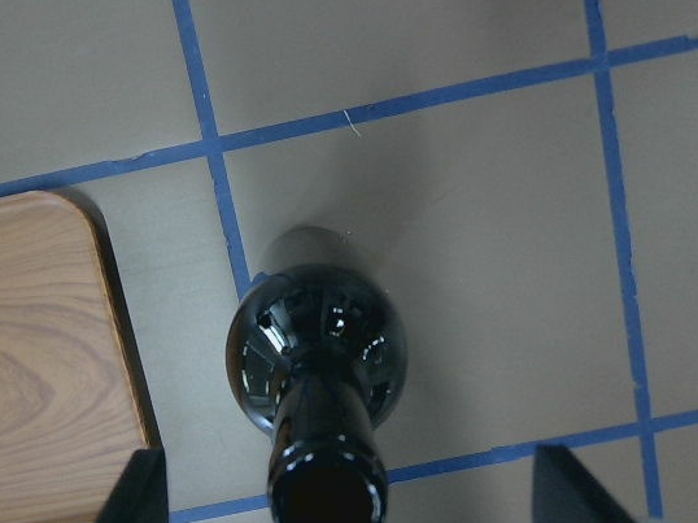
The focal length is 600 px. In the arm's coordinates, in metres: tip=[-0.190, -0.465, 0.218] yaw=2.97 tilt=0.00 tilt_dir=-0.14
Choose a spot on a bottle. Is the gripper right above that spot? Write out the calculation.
Bottle: at (314, 341)
Going straight down, the gripper lands at: (345, 462)
Error right in the image: about -0.007 m
Error up in the image: about 0.018 m
Image right, in the arm's axes = (cos(yaw), sin(yaw)) = (cos(2.97), sin(2.97)) = (-0.985, 0.171)
Image up, in the arm's axes = (-sin(yaw), cos(yaw)) = (-0.171, -0.985)
Move = error right * image right + error up * image up = -0.007 * (-0.985, 0.171) + 0.018 * (-0.171, -0.985) = (0.004, -0.019) m
Target = tip + move = (-0.190, -0.465) + (0.004, -0.019) = (-0.186, -0.484) m
Distance to move = sqrt(0.004^2 + (-0.019)^2) = 0.019 m
Lined up (within 0.02 m)? 0.019 < 0.02, so yes
